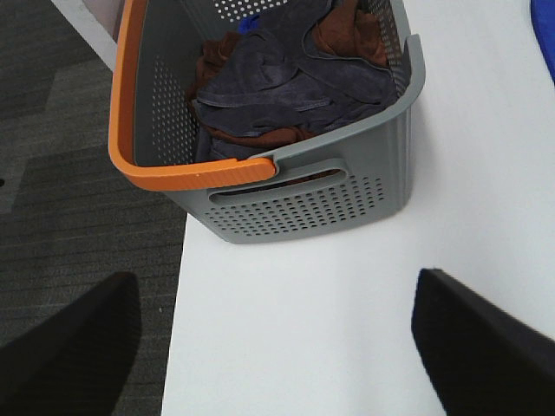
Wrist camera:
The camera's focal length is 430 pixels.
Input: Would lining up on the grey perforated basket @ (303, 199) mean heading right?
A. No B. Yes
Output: B. Yes
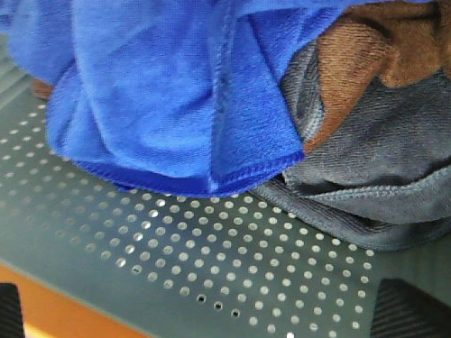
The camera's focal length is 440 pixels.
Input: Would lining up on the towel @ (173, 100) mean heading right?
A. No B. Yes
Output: A. No
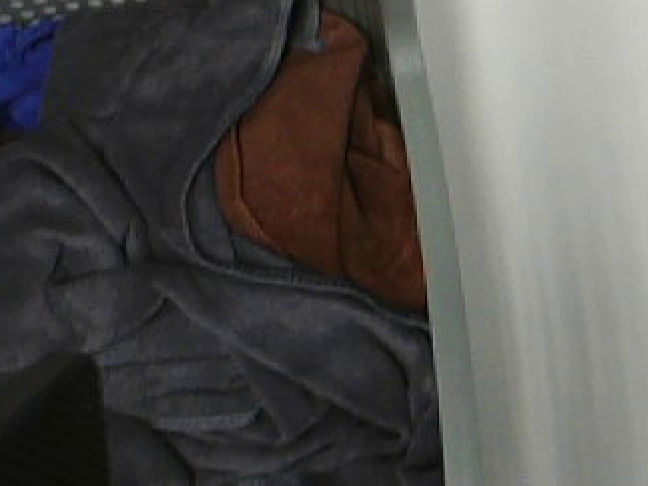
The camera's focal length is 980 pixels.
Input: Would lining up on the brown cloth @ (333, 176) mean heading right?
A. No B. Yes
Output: A. No
